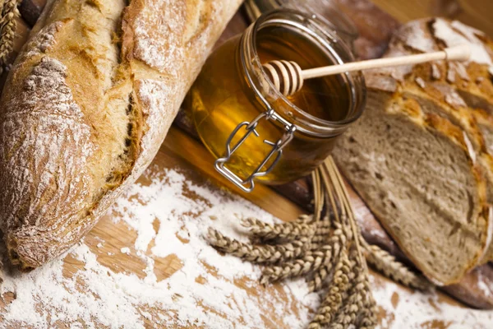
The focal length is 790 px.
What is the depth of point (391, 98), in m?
0.644
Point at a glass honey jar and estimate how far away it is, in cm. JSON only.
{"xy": [271, 114], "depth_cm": 53.0}
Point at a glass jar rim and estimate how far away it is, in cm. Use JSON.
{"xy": [322, 38], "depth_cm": 59.3}
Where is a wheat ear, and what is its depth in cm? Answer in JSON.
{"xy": [258, 249], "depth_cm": 56.8}
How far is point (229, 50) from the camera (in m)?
0.568
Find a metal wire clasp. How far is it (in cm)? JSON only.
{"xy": [274, 150], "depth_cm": 53.3}
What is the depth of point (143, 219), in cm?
54.2
